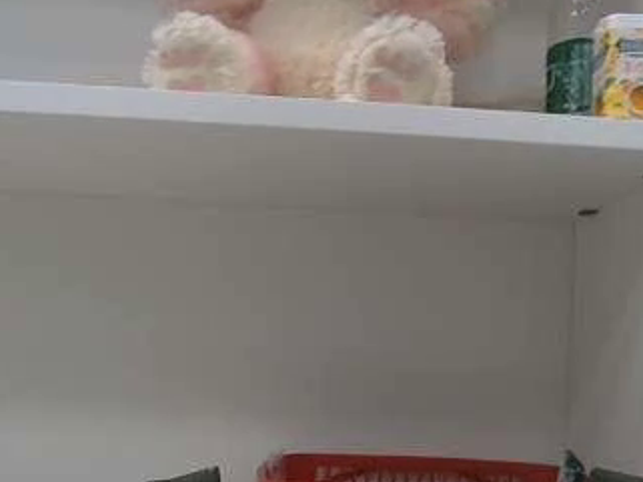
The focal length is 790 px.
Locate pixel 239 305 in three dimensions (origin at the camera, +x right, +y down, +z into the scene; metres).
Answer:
(-0.069, 0.055, 0.669)

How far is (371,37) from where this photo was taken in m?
0.48

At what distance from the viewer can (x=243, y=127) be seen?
17.90 inches

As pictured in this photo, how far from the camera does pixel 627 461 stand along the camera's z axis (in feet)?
1.68

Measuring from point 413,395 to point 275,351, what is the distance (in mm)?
123

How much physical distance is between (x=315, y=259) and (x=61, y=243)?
214mm

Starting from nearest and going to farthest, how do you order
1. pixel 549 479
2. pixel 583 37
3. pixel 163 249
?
pixel 583 37 → pixel 549 479 → pixel 163 249

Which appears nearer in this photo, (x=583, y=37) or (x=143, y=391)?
(x=583, y=37)

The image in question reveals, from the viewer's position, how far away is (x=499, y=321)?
2.186ft

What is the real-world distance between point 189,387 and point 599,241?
35.6 cm

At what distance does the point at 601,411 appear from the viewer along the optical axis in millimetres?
576

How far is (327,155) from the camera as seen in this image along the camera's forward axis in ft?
1.65

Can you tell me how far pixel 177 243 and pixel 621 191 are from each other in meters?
0.36

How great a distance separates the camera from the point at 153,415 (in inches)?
25.81

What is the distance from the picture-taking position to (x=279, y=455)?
2.034ft

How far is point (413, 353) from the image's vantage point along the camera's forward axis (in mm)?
663

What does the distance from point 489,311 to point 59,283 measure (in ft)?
1.20

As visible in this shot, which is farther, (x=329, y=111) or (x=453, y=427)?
(x=453, y=427)

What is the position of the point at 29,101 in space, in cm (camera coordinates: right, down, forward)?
(-16.2, -7.7, 45.3)

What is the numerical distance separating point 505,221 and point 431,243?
6.8cm

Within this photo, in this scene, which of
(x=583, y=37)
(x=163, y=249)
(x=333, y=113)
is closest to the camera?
(x=333, y=113)

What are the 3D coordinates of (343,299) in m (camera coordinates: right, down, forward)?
(0.020, 0.050, 0.669)
